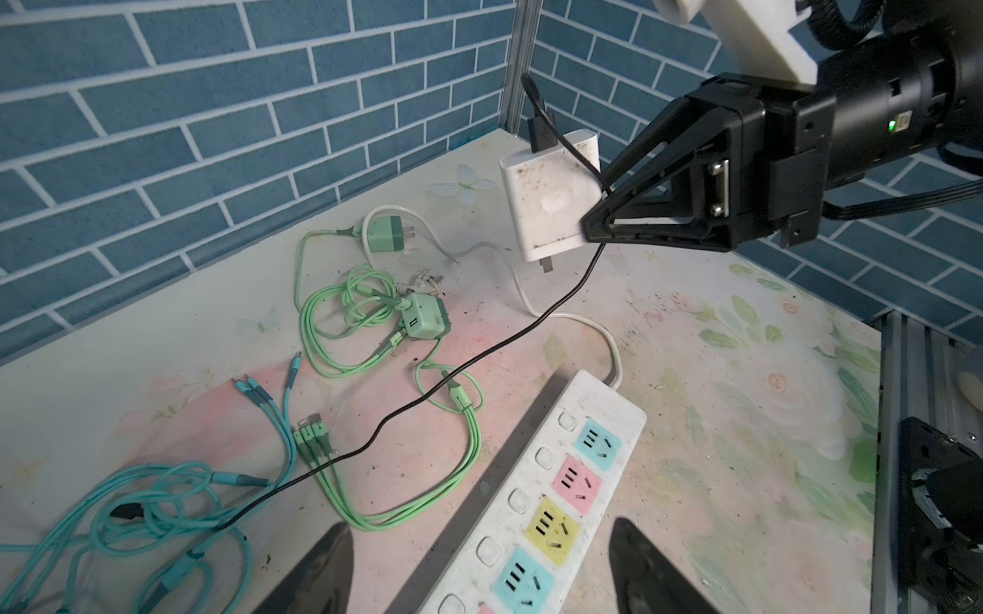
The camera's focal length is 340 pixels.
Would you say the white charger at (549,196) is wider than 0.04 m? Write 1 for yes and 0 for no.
1
